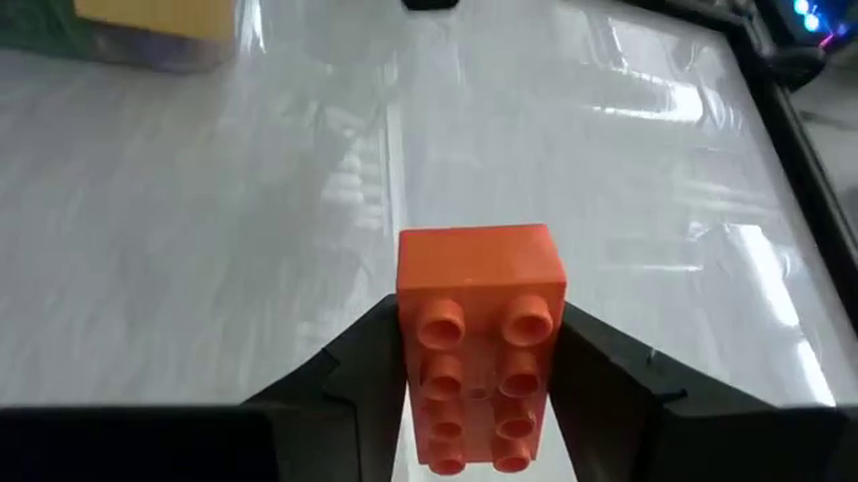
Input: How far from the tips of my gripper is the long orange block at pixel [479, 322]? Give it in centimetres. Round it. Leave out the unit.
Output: 2
